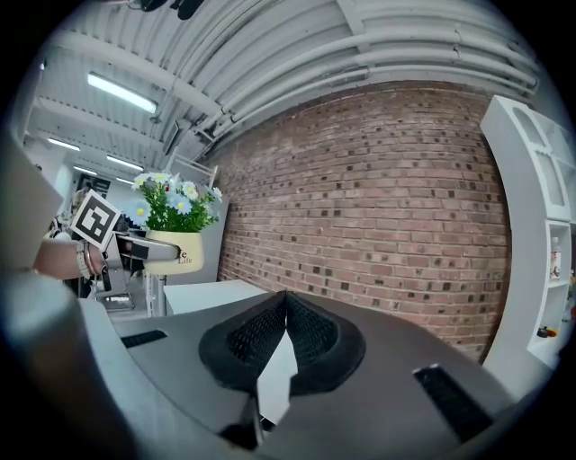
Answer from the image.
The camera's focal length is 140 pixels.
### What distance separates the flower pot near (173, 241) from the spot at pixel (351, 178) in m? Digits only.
0.873

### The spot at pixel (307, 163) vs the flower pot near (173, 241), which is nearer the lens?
flower pot near (173, 241)

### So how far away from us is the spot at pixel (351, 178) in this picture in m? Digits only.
0.755

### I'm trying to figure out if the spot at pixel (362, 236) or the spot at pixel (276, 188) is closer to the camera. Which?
spot at pixel (362, 236)

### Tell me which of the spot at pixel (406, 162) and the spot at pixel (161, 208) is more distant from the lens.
spot at pixel (406, 162)

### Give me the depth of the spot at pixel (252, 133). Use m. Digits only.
1.469

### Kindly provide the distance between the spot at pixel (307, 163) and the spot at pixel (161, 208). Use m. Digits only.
0.944

